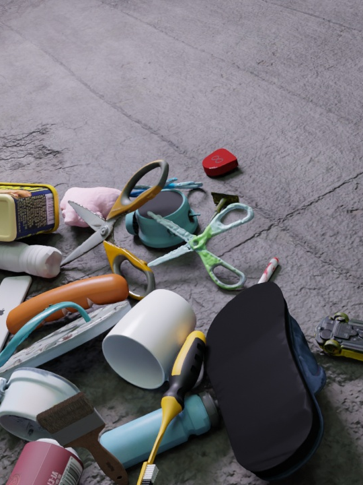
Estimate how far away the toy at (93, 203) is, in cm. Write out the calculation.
Edges: (59, 204), (115, 202)
Actual size ≈ 8.6 cm
Size in pixels = √((115 − 59)² + (204 − 202)²) = 56 px
Focal length ≈ 620 px
Depth = focal length × actual size ÷ size in pixels = 620 × 8.6 ÷ 56 = 95.2 cm
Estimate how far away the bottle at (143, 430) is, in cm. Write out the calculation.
Edges: (107, 450), (215, 404)
Actual size ≈ 12.0 cm
Size in pixels = √((215 − 107)² + (450 − 404)²) = 117 px
Depth = focal length × actual size ÷ size in pixels = 620 × 12.0 ÷ 117 = 63.6 cm
